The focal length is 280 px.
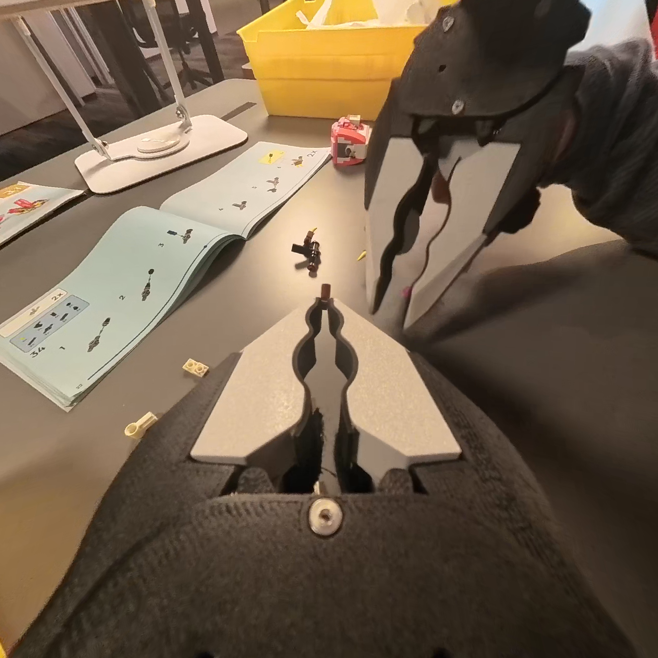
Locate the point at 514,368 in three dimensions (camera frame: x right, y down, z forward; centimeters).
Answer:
(11.8, 2.5, 17.6)

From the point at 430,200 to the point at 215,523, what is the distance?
321 mm

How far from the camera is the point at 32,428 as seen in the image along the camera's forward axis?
17.5 centimetres

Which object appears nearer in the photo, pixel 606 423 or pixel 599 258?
pixel 606 423

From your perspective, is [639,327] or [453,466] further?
[639,327]

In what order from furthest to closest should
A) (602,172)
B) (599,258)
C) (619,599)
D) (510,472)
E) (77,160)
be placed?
(77,160) > (599,258) > (602,172) > (619,599) > (510,472)

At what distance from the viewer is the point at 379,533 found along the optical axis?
48 millimetres

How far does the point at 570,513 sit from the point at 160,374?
24.6 centimetres

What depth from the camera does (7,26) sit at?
7.784 feet

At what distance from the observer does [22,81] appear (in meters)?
2.551

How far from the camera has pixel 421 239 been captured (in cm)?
25.5

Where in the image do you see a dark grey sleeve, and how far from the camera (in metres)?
(612, 142), 0.163 metres

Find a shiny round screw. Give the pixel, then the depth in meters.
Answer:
(325, 515), 0.052 meters

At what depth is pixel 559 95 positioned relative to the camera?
119 millimetres

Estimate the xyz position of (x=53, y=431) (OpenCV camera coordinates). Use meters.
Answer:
(-0.173, 0.064, 0.173)

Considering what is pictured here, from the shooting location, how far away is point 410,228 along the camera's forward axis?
187 millimetres

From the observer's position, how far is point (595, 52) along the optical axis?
5.99 inches

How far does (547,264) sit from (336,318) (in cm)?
20.9

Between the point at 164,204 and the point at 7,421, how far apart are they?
0.792 ft
